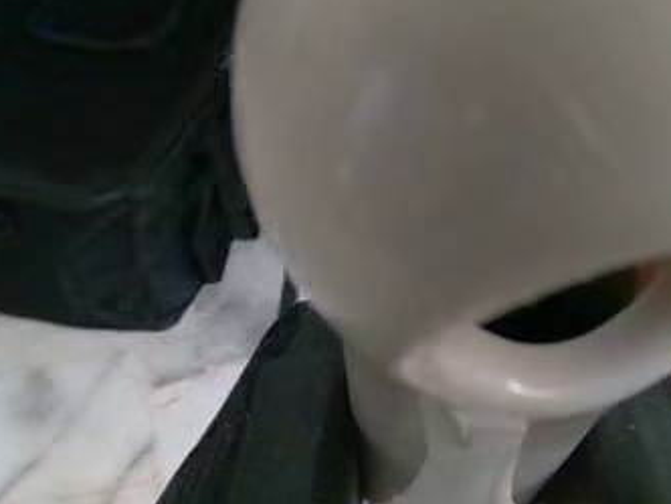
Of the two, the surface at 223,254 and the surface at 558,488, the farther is the surface at 223,254.
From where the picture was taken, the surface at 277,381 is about 7.2 cm away.
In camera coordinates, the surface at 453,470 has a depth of 6.9 cm.
